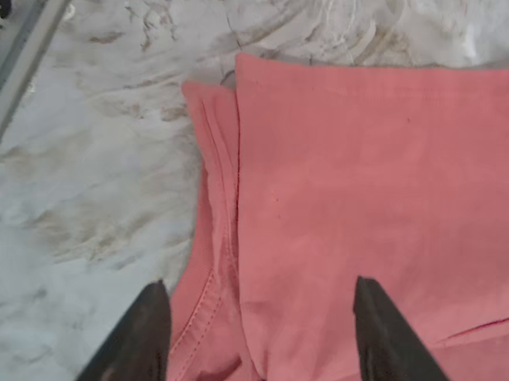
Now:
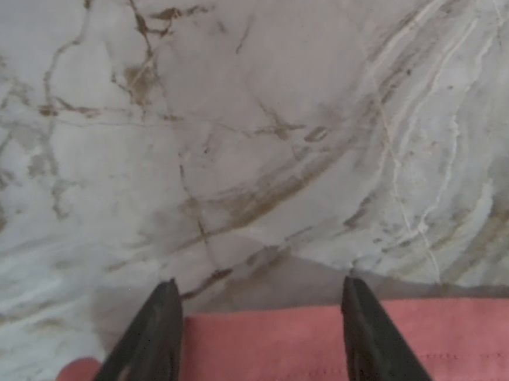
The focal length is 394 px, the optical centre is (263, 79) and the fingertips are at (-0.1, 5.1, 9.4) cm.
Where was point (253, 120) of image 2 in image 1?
out of view
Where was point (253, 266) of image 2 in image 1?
[263, 58]
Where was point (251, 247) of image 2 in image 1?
[261, 50]
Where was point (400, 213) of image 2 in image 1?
[331, 34]
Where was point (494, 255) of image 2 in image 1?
[379, 51]
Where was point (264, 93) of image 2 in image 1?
out of view
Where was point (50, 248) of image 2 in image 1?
[170, 53]
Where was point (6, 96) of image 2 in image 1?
out of view
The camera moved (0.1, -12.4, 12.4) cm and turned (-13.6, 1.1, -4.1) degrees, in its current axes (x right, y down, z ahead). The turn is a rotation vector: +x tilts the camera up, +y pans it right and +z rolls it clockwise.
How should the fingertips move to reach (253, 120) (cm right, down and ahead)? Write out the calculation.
Match in image 1: out of view, so can't triangulate
Depth by eye ~ 12.2 cm
Right of the camera = (x - centre x) * depth / focal length = (253 - 263) * 12.2 / 394 = -0.3 cm
Down from the camera = (y - centre y) * depth / focal length = (120 - 79) * 12.2 / 394 = 1.3 cm
Offset = (right, down, depth) - fingertips = (-0.3, 1.3, 12.2) - (-0.1, 5.1, 9.4) = (-0.2, -3.8, 2.8) cm
Between the fingers? no
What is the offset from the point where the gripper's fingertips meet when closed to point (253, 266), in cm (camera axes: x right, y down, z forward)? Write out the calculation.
Match in image 1: (263, 58)
Lens distortion: small
With the camera's turn undone = (263, 58) rotated by (13.6, -1.1, 4.1) degrees = (260, -39)
Disparity in y = -39 - 266 = -305 px
Pixels from centre = -39 - 79 = -118 px
Depth = (focal length * move down - pixels from centre * move ahead) / disparity = (394 * (-12.4) - (-118) * 12.4) / (-305) = (-4885.6 - (-1463.2)) / (-305) = -3422.4 / (-305) = 11.2 cm
Right of the camera ~ -0.3 cm
Down from the camera ~ 5.0 cm
Offset = (right, down, depth) - fingertips = (-0.3, 5.0, 11.2) - (-0.1, 5.1, 9.4) = (-0.2, -0.1, 1.8) cm
Between the fingers? no
